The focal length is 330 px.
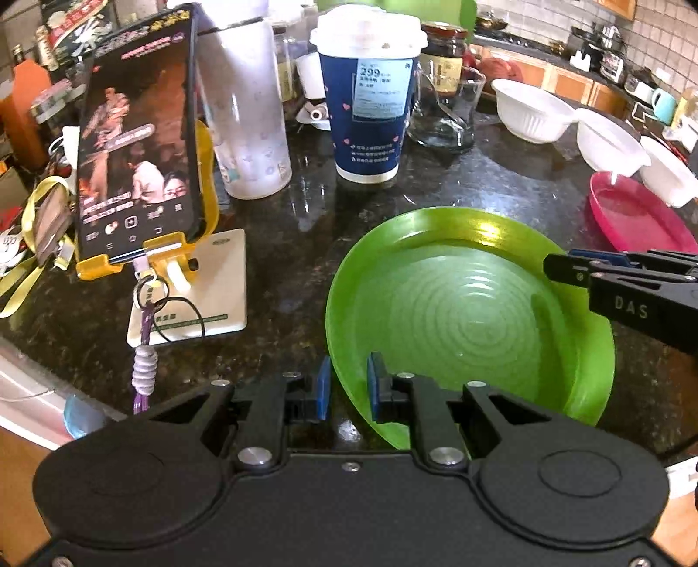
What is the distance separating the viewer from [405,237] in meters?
0.222

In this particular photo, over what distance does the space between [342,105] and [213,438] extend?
9.21 inches

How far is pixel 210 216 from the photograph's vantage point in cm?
14.8

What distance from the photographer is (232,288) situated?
0.685 ft

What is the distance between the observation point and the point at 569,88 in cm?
179.9

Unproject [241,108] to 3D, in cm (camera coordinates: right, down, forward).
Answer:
(-8.2, -13.1, 20.7)

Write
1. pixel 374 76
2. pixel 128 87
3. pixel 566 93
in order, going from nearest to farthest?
1. pixel 128 87
2. pixel 374 76
3. pixel 566 93

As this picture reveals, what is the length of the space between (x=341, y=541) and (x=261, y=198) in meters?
0.273

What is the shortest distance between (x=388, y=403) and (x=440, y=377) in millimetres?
77

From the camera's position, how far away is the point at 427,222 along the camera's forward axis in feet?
0.742

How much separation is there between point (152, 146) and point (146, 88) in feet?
0.136

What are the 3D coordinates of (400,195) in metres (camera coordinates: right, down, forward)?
(0.043, -0.078, 0.275)

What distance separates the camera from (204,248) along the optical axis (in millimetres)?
230

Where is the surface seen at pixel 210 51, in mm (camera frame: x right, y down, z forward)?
(-96, -160, 165)

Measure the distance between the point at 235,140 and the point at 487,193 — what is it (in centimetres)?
22.9

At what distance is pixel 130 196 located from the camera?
132mm

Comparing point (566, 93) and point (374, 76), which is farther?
point (566, 93)

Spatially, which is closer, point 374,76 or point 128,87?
point 128,87

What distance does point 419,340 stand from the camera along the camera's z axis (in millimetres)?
179

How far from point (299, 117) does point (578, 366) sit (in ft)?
1.161

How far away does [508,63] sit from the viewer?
1.266 feet

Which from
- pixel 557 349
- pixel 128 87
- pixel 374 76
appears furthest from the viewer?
pixel 374 76

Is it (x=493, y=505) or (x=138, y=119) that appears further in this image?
(x=138, y=119)
